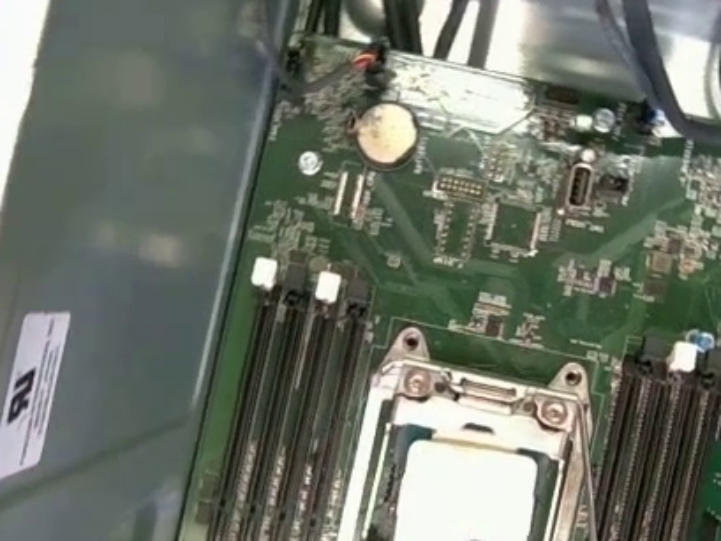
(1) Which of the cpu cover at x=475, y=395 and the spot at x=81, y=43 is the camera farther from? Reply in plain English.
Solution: Depth comparison of the cpu cover at x=475, y=395 and the spot at x=81, y=43: the farther is the cpu cover at x=475, y=395.
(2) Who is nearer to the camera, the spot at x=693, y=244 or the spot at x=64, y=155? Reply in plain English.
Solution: Of the spot at x=693, y=244 and the spot at x=64, y=155, the lower depth value goes to the spot at x=64, y=155.
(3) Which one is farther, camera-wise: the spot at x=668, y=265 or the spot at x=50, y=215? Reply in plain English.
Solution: Between the spot at x=668, y=265 and the spot at x=50, y=215, the one lying at greater depth is the spot at x=668, y=265.
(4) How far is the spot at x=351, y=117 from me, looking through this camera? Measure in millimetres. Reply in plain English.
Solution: The scene depth at the spot at x=351, y=117 is 235 mm.
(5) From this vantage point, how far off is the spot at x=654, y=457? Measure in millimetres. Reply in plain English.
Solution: From the viewpoint of this photo, the spot at x=654, y=457 is 222 mm away.
